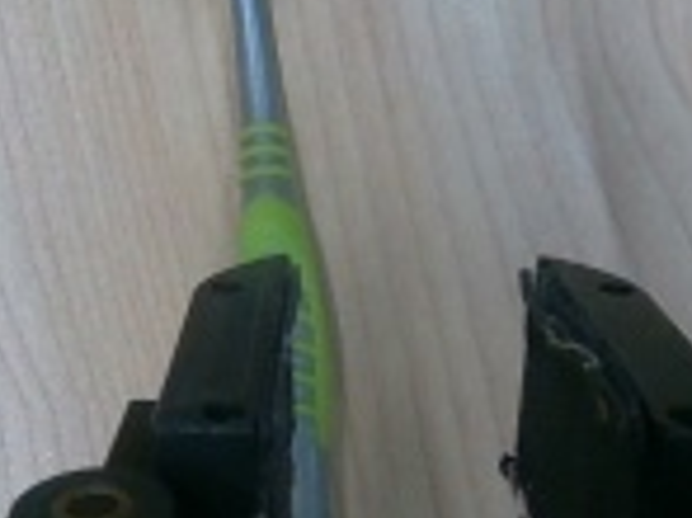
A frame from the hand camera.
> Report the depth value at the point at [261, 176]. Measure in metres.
0.16 m
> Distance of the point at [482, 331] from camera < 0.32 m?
yes
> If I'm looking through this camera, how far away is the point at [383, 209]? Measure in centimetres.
17 cm
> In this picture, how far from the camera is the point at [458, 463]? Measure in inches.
6 in
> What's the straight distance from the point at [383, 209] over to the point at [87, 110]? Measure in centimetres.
5 cm
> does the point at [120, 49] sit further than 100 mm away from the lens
yes
